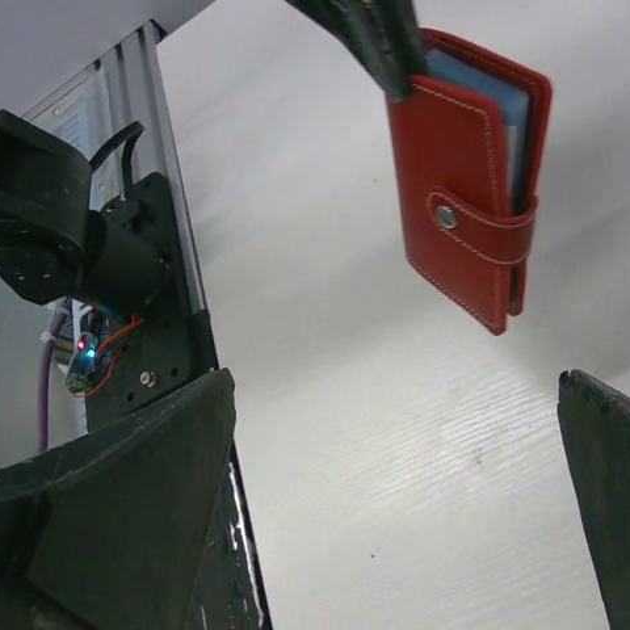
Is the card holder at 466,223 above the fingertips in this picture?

Yes.

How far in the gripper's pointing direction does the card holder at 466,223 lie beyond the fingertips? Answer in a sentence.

I'd say 7.4 cm.

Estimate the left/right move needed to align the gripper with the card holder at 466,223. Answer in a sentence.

It's 2.6 cm right.

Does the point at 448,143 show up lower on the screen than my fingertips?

No.

